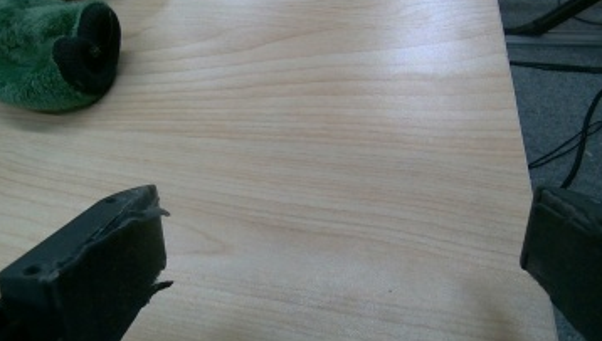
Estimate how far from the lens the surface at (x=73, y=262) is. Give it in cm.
5.9 centimeters
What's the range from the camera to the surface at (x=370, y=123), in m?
0.154 meters
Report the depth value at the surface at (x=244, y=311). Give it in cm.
11.2 centimeters
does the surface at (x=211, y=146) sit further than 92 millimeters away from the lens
yes
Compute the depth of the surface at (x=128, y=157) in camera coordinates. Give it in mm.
160 millimeters
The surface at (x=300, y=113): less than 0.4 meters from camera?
yes
